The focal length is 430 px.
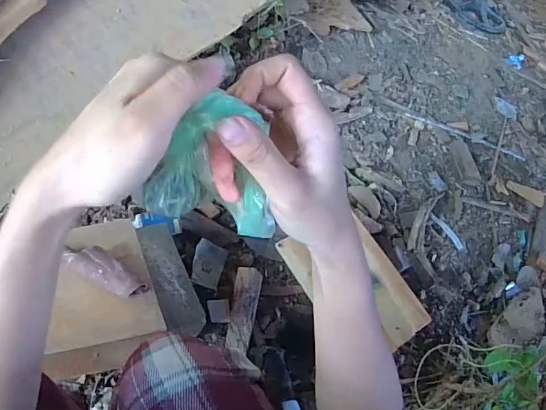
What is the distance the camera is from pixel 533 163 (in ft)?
4.42

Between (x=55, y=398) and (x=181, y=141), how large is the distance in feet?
0.99

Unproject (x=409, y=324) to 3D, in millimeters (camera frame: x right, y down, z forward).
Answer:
(280, 233, 795)

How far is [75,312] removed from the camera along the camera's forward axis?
0.56 meters

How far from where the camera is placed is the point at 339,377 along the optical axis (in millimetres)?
336

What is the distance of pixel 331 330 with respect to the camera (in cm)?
32.1

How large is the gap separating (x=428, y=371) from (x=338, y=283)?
2.286ft

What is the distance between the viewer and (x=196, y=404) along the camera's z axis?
30.9 cm

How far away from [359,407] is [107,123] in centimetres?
30.9

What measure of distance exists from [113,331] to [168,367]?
0.941 feet

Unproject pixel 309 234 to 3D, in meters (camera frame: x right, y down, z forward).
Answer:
(0.021, 0.017, 0.246)

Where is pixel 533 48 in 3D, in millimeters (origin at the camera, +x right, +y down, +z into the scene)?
(1574, -855, 2017)

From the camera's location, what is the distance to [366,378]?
0.33 metres

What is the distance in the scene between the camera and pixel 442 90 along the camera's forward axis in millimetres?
1472

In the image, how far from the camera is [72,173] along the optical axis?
7.15 inches

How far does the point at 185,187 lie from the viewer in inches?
9.93
